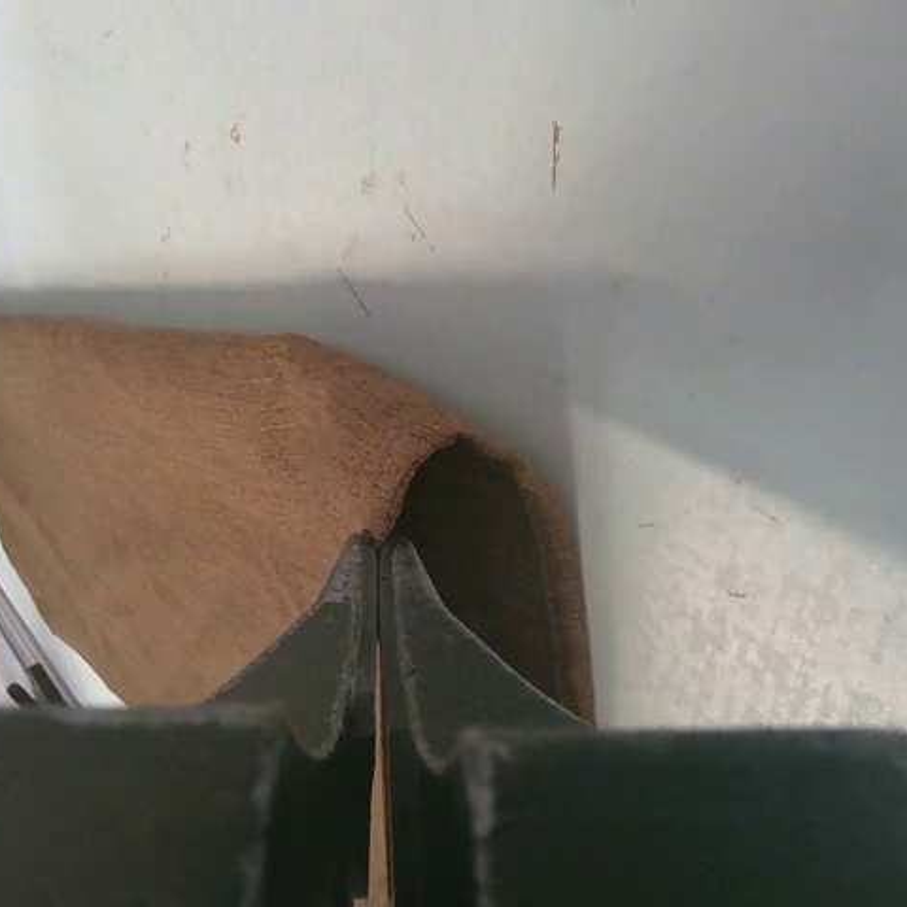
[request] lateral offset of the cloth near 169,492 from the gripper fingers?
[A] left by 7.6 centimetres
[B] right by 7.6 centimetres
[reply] [A] left by 7.6 centimetres
